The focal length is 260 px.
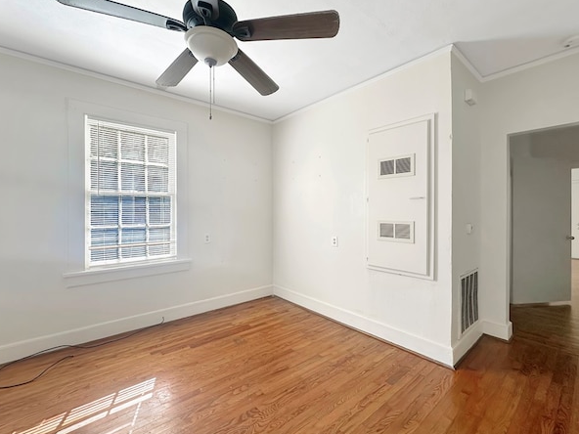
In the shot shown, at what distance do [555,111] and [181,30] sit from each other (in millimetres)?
3241

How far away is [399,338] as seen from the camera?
8.73ft

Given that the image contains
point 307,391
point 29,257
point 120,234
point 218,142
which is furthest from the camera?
point 218,142

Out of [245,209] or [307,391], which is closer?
[307,391]

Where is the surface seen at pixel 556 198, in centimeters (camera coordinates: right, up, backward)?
(384, 26, -389)

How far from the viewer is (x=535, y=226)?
3.86 metres

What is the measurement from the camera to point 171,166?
3273 mm

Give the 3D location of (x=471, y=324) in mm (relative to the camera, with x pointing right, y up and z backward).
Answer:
(1863, -1098, -2718)

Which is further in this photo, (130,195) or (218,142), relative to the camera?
(218,142)

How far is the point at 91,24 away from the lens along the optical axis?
203 cm

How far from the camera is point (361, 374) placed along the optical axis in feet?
7.21

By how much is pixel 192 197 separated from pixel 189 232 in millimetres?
450

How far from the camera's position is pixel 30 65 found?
2409 mm

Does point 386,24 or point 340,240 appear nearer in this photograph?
point 386,24

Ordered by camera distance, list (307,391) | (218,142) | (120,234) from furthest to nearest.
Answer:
(218,142), (120,234), (307,391)

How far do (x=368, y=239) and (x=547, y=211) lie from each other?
297cm

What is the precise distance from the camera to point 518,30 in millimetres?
2157

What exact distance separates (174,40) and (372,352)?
3.34 metres

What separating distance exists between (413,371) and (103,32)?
3.81 metres

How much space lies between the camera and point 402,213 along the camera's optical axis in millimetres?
2648

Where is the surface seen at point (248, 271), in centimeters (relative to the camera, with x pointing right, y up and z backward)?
(-63, -84, -401)

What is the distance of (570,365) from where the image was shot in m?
2.33

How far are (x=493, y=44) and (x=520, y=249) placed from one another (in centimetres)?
291
